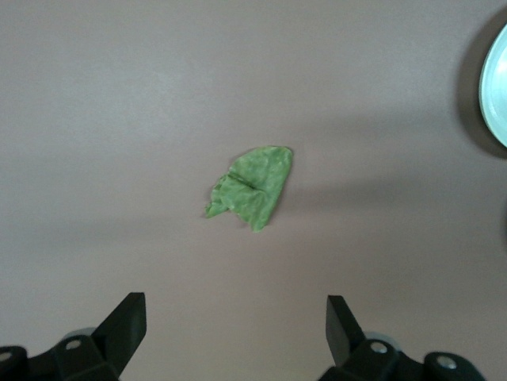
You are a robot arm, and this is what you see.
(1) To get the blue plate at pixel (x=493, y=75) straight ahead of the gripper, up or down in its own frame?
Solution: up
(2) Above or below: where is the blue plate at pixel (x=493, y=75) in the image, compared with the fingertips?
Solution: above
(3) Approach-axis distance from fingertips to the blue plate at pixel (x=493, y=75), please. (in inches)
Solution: 9
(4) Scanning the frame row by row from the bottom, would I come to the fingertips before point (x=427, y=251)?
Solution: yes
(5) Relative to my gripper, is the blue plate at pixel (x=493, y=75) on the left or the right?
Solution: right
